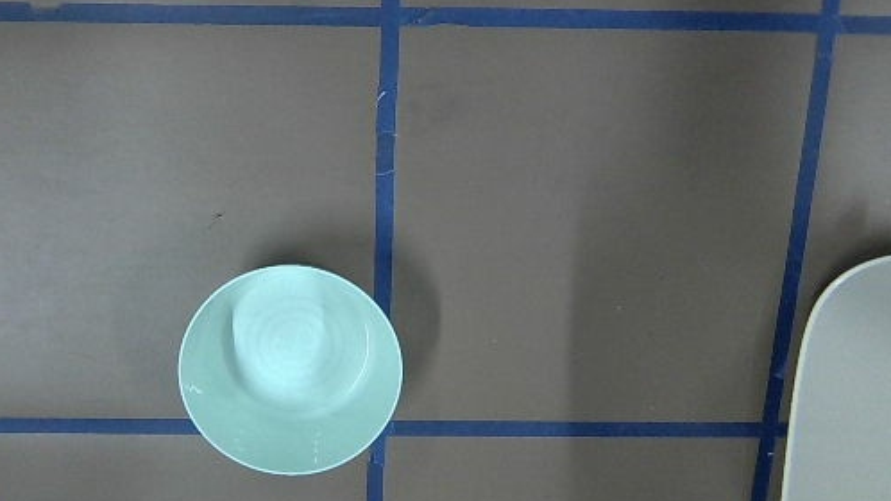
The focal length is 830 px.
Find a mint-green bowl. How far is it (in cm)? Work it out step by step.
Position in the image: (288, 367)
Edges: (178, 371), (403, 371)
Apparent span = 403 − 178 = 225 px
Physical span ≈ 12.0 cm
Depth = focal length × physical span / apparent span = 830 × 12.0 / 225 = 44.3 cm
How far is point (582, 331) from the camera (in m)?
0.484
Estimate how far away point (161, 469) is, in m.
0.500
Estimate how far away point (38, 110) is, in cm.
44.8
